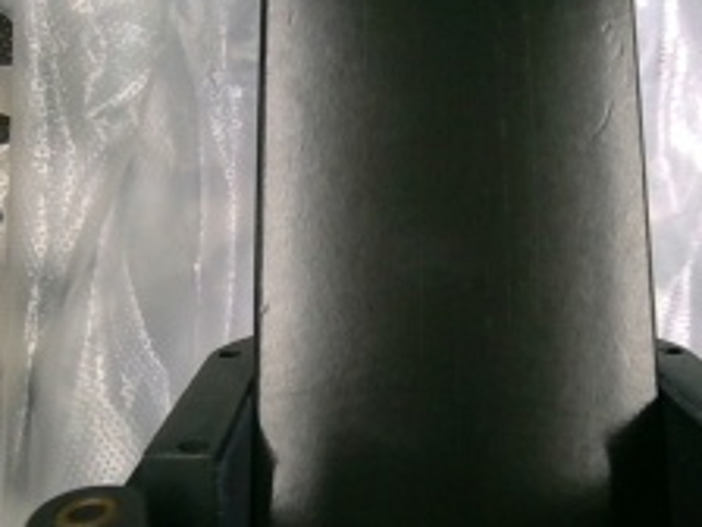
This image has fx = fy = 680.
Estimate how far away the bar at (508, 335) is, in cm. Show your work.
Real size: about 4.8 cm
Opposite edges: (261, 335), (653, 335)
Size in pixels = 653 - 261 = 392 px
Distance = focal length * real size / size in pixels = 680 * 4.8 / 392 = 8.3 cm
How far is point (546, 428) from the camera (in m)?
0.081
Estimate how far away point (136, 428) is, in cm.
14.1
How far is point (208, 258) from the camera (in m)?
0.155
